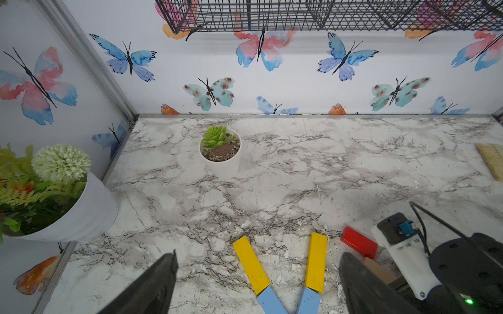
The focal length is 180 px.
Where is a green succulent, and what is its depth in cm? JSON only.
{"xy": [215, 138], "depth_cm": 35.8}
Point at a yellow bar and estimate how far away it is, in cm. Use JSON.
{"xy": [250, 263], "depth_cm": 32.6}
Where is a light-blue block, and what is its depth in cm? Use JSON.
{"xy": [266, 303], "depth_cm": 29.5}
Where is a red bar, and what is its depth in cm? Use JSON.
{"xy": [357, 241], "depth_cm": 34.4}
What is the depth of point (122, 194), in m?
0.412
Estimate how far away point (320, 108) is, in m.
0.571
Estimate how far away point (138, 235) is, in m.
0.366
